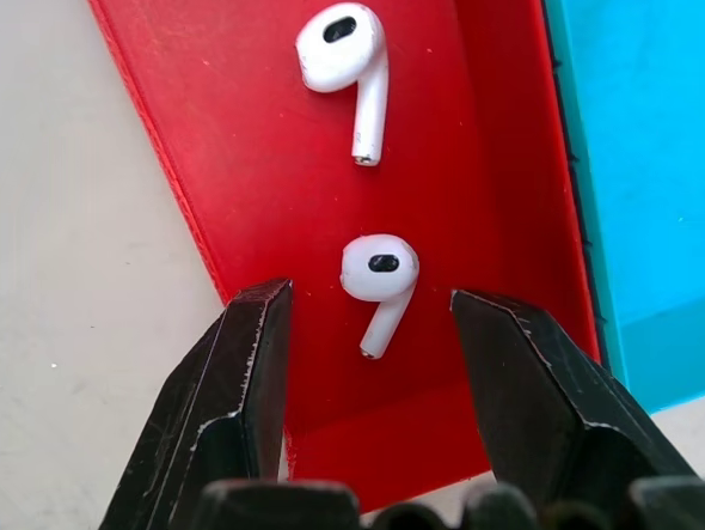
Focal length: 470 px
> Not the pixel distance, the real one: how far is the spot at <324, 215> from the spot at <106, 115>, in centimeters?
5.5 centimeters
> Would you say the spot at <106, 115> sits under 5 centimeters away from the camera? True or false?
false
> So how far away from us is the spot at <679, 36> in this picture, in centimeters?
11.7 centimeters
